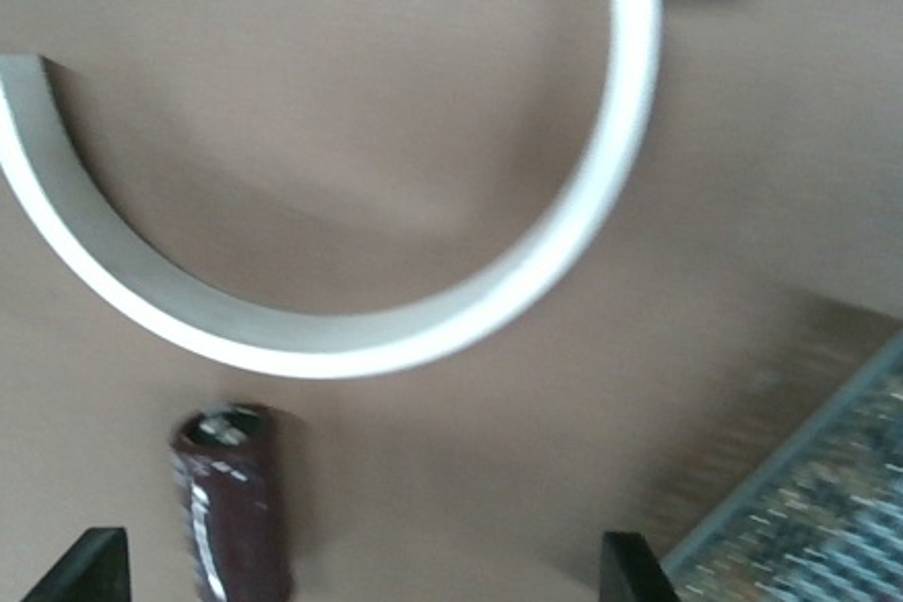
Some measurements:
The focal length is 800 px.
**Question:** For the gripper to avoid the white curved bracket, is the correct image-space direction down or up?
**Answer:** down

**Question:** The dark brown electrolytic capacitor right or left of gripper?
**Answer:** left

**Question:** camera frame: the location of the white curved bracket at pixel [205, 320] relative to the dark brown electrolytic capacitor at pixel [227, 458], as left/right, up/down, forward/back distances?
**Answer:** 4 mm to the left, 39 mm up and 10 mm back

